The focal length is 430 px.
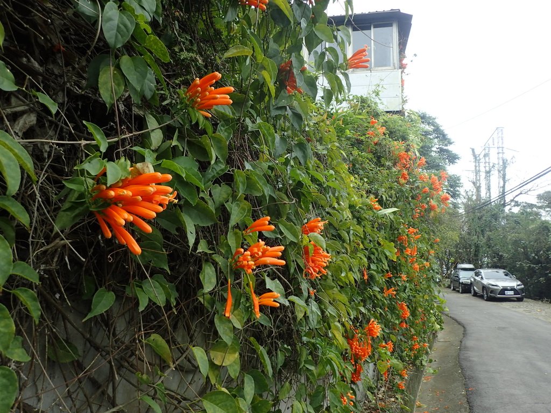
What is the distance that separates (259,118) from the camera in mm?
1637

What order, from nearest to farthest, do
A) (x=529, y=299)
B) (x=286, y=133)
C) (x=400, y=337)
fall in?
(x=286, y=133), (x=400, y=337), (x=529, y=299)

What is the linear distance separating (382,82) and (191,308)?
1096cm

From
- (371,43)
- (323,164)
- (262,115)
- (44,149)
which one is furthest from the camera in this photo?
(371,43)

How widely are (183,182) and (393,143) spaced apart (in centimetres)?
492

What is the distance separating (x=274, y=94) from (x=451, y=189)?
106 ft

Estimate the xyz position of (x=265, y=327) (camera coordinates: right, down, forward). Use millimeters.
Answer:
(-44, 513, 1831)

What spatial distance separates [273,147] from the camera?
1609 mm

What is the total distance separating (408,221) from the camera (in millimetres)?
5648

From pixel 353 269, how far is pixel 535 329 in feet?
34.2

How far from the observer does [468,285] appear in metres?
24.2

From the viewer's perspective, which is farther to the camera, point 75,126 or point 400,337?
point 400,337

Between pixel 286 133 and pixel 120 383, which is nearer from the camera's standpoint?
pixel 120 383

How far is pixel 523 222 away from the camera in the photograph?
2394 centimetres

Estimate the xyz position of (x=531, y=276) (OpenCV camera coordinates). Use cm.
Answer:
(1256, 341, 2122)

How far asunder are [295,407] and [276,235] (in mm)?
701

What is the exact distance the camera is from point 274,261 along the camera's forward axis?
51.6 inches

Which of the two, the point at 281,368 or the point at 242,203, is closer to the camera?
the point at 242,203

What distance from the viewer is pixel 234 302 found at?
1385 millimetres

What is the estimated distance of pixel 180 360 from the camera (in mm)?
1373

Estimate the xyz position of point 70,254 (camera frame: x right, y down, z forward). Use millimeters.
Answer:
(-532, 123, 1123)

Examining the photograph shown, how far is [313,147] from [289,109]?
0.96 m

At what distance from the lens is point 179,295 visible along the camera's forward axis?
1.45 m
